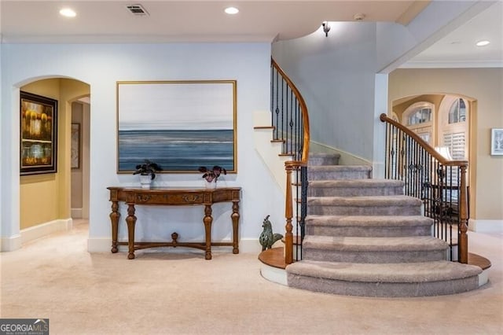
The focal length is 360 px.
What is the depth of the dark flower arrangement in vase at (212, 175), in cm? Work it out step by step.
Endpoints: (199, 172), (226, 170)
Real span ~ 33.3 cm
Span in pixels = sqrt((226 - 199)**2 + (172 - 170)**2) = 27 px
Depth = focal length * real span / span in pixels = 360 * 33.3 / 27 = 444.0 cm
